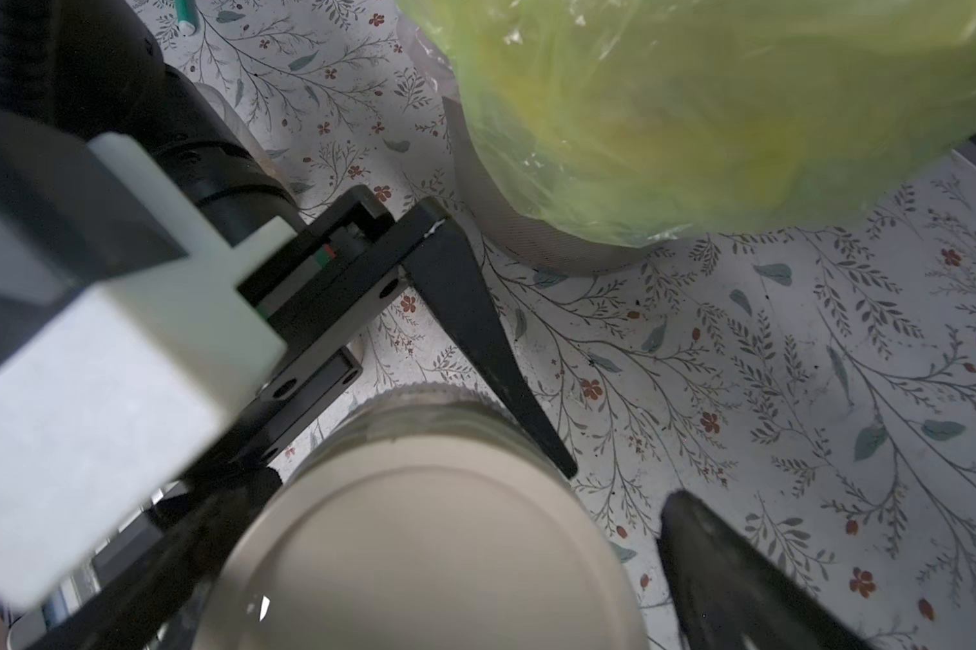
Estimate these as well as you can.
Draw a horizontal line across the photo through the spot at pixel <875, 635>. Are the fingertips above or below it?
above
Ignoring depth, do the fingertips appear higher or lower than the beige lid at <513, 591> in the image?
higher
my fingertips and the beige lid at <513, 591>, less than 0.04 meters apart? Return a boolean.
true
